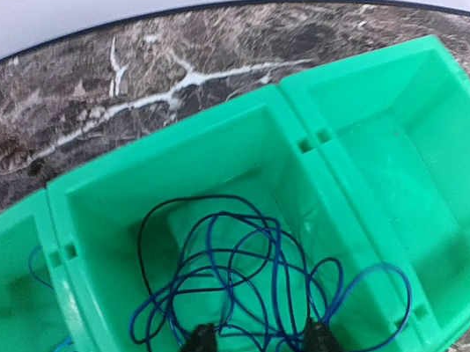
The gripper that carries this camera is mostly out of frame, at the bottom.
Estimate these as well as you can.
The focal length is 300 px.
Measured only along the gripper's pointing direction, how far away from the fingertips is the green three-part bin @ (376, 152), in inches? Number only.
5.6
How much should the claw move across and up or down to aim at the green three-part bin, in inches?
3.5 to the right and 0.6 up
